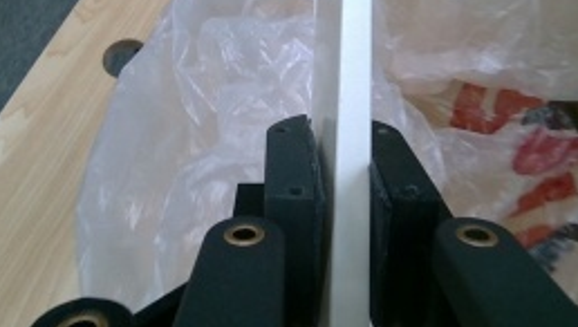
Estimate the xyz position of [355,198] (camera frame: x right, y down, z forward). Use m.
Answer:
(0.012, 0.006, 0.086)

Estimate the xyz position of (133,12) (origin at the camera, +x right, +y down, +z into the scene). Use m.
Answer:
(-0.171, -0.166, 0.519)

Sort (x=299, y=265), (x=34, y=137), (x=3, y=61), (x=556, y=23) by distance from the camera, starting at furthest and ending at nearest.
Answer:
(x=3, y=61) > (x=34, y=137) > (x=556, y=23) > (x=299, y=265)

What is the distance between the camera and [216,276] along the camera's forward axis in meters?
0.065

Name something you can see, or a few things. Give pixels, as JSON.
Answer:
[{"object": "bag", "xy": [193, 119]}, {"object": "ring", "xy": [346, 86]}]

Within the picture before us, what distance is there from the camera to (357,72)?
0.092 m

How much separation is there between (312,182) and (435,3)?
154 millimetres

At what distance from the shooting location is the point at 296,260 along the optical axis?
81 millimetres

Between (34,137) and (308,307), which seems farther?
(34,137)

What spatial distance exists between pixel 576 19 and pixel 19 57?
1.332 m

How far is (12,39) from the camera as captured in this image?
1248 mm

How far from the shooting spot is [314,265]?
0.082 m

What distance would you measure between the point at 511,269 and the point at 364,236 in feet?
0.082

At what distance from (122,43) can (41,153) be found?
0.140 m

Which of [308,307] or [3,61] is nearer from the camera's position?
[308,307]

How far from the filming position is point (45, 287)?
1.348ft

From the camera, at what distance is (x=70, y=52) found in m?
0.495

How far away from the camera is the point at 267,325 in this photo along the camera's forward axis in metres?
0.057
